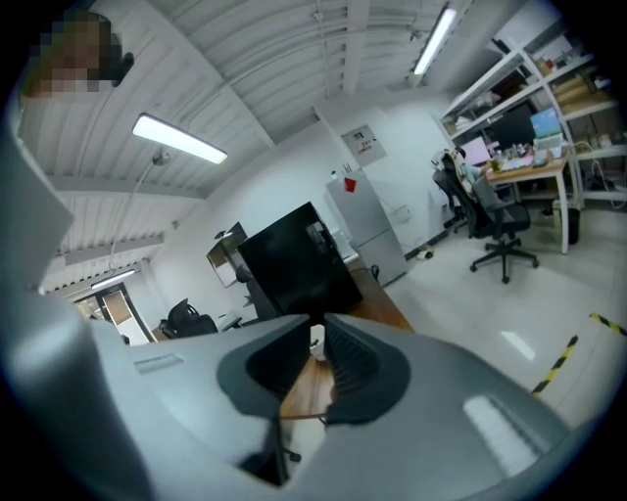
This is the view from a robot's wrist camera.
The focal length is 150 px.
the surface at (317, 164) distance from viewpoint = 210 cm
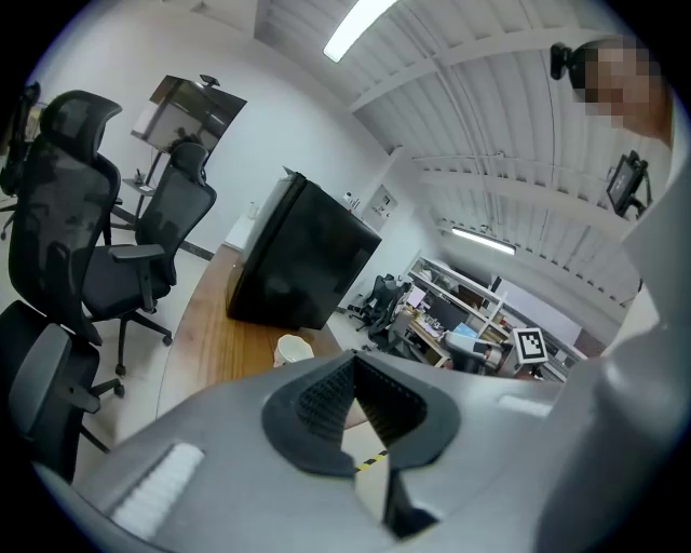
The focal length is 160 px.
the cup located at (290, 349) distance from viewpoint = 44 cm
